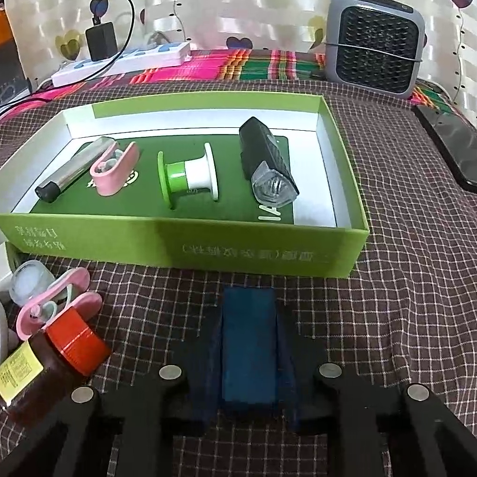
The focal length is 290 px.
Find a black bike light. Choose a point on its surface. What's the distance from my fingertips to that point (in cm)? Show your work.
Where the fingertips would meet: pixel (248, 322), depth ≈ 12.9 cm
Black bike light: pixel (266, 162), depth ≈ 15.3 cm
Ahead = object depth − fingertip depth = 15.3 − 12.9 = 2.4 cm
Right of the fingertips ≈ 1.0 cm
Down from the fingertips ≈ -8.0 cm
Total distance = √(ahead² + right² + down²) = √(2.4² + 1.0² + (-8.0)²) = 8.4 cm
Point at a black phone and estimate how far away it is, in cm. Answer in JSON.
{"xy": [465, 152], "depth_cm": 21.7}
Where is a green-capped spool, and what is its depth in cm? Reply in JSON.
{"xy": [180, 179], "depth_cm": 15.5}
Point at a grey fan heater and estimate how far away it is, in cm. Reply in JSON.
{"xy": [375, 45], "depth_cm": 24.7}
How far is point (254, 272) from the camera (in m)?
0.139
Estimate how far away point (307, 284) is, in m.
0.137
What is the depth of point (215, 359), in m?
0.089
